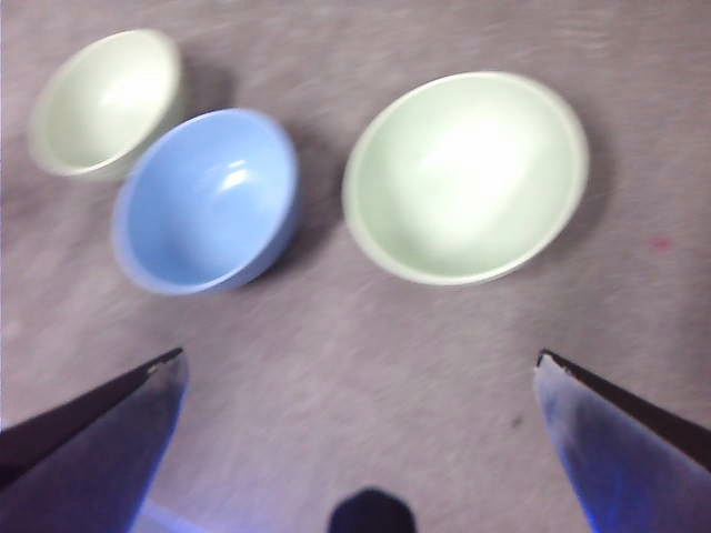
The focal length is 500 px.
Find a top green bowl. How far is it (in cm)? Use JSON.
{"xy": [468, 174], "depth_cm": 34.7}
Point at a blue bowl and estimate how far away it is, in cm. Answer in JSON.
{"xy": [206, 210], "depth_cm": 40.4}
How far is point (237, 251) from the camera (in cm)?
38.6
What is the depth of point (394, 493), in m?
0.30
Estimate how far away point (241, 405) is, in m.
0.35
